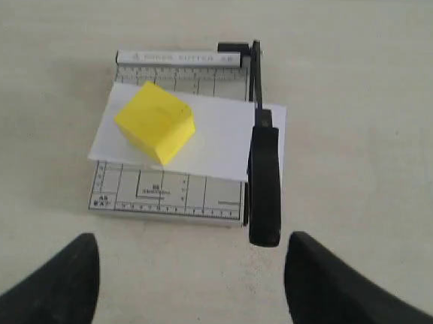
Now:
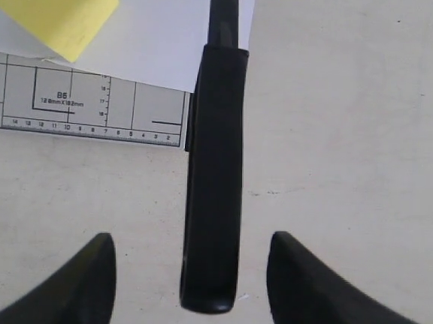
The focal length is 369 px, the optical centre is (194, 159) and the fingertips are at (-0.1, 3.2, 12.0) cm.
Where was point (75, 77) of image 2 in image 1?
[165, 176]
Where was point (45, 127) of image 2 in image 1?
[143, 208]
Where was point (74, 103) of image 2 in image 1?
[163, 192]
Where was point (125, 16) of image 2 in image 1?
[199, 138]
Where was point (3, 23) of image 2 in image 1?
[122, 144]
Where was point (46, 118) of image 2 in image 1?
[144, 202]
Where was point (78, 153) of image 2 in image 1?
[162, 233]
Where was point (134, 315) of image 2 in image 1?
out of view
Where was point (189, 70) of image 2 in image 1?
[241, 164]
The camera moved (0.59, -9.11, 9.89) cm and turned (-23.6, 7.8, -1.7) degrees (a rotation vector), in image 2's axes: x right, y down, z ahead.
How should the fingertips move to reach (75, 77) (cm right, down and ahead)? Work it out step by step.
In image 1: (165, 176)
Lens distortion: small
Corrected for the turn = (165, 176) rotated by (23.6, -7.8, 1.7) degrees = (111, 14)
Shift in y = 14 - 77 = -63 px
Pixels from centre = 14 - 159 = -145 px
Depth = (focal length * move down - pixels from centre * move ahead) / shift = (369 * (-9.11) - (-145) * 9.89) / (-63) = (-3361.59 - (-1434.05)) / (-63) = -1927.54 / (-63) = 30.6 cm
Right of the camera = (x - centre x) * depth / focal length = (75 - 194) * 30.6 / 369 = -9.9 cm
Down from the camera = (y - centre y) * depth / focal length = (77 - 159) * 30.6 / 369 = -6.8 cm
Offset = (right, down, depth) - fingertips = (-9.9, -6.8, 30.6) - (-0.1, 3.2, 12.0) = (-9.8, -10.0, 18.6) cm
Between the fingers? no
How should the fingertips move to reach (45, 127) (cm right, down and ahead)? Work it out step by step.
In image 1: (143, 208)
Lens distortion: small
Corrected for the turn = (143, 208) rotated by (23.6, -7.8, 1.7) degrees = (88, 49)
Shift in y = 49 - 127 = -78 px
Pixels from centre = 49 - 159 = -110 px
Depth = (focal length * move down - pixels from centre * move ahead) / shift = (369 * (-9.11) - (-110) * 9.89) / (-78) = (-3361.59 - (-1087.9)) / (-78) = -2273.69 / (-78) = 29.1 cm
Right of the camera: about -11.6 cm
Down from the camera: about -2.5 cm
Offset = (right, down, depth) - fingertips = (-11.6, -2.5, 29.1) - (-0.1, 3.2, 12.0) = (-11.5, -5.7, 17.1) cm
Between the fingers? no
